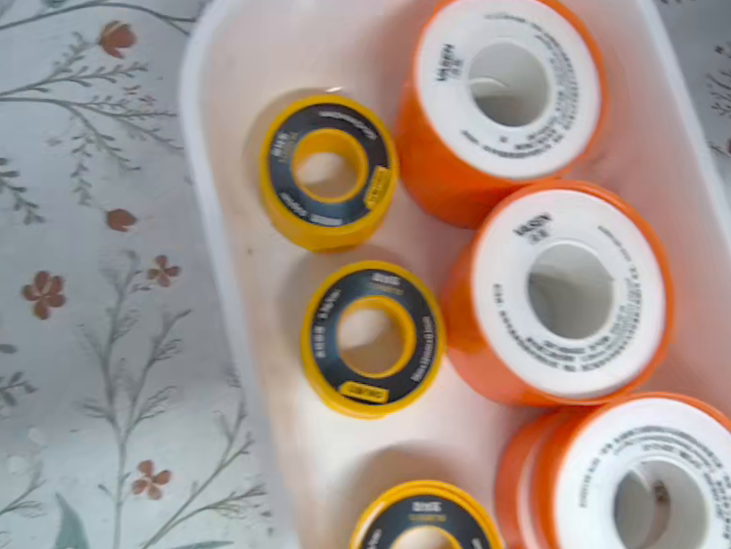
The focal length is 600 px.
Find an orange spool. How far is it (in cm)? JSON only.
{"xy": [504, 104], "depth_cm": 23.0}
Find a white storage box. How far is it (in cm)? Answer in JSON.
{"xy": [314, 19], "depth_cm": 21.8}
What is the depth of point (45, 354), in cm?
23.0
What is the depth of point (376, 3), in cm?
22.2
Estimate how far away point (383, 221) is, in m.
0.250
